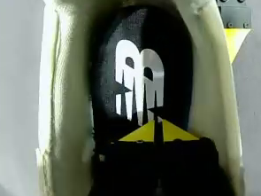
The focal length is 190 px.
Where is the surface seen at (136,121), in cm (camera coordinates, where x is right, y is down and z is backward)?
(0.3, 1.4, -11.3)

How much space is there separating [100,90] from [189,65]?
0.175 feet

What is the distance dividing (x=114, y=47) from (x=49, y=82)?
46 millimetres

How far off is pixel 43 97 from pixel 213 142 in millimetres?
74

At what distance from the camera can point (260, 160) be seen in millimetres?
137

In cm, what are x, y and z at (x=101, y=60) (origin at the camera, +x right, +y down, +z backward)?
(-1.7, -2.1, -10.6)

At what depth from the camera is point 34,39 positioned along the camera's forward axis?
0.524ft

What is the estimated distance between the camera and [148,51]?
101 mm

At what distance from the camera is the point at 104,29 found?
101mm

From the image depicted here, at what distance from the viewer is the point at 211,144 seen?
7.8cm

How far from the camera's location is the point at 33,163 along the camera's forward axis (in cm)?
18.3

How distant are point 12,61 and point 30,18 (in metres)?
0.05

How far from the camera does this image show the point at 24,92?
171 mm

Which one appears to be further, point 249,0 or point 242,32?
point 249,0

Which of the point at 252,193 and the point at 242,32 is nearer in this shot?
the point at 242,32

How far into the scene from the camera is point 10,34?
166mm

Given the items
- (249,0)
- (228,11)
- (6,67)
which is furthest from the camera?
(6,67)
